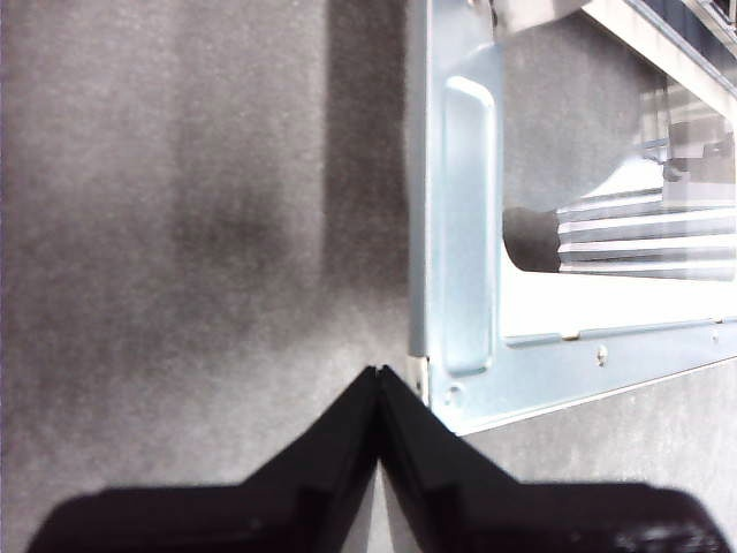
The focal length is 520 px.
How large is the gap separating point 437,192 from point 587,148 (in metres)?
0.17

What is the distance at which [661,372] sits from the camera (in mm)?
202

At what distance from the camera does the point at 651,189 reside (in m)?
0.31

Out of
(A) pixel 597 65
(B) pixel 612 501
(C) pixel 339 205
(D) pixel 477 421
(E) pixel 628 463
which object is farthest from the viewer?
(E) pixel 628 463

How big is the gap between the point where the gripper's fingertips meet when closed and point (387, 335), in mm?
52

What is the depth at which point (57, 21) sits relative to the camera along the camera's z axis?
4.36 inches

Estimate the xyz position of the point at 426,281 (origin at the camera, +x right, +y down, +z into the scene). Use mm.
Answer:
(12, 1, 123)

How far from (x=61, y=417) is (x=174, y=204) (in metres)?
0.05

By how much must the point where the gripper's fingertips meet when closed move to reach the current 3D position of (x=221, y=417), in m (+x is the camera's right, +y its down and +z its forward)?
(-0.041, 0.007, 0.012)

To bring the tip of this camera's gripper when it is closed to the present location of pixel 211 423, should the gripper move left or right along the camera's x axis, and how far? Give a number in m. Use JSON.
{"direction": "left", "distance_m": 0.043}

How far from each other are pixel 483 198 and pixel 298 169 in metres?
0.05

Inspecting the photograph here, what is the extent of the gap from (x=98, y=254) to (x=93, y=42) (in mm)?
47

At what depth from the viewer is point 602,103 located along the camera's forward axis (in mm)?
276

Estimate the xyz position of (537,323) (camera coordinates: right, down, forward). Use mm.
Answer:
(46, 13, 152)

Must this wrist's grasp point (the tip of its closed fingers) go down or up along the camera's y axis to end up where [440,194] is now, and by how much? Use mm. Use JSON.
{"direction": "up", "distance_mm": 50}

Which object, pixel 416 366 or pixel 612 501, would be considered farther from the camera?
pixel 416 366

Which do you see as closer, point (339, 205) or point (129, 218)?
point (129, 218)

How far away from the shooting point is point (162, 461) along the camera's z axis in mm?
126

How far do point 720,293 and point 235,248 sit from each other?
0.782 ft

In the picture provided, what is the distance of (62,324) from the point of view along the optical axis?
0.367 feet

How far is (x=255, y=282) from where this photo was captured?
0.14 m

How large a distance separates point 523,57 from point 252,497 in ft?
0.73

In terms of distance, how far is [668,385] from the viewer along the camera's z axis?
33.6cm

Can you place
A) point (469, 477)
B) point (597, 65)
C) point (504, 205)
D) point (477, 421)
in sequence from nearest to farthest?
point (469, 477) → point (477, 421) → point (504, 205) → point (597, 65)

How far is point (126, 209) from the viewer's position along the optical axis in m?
0.12

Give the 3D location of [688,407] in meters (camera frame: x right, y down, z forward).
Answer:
(0.213, 0.089, 0.360)
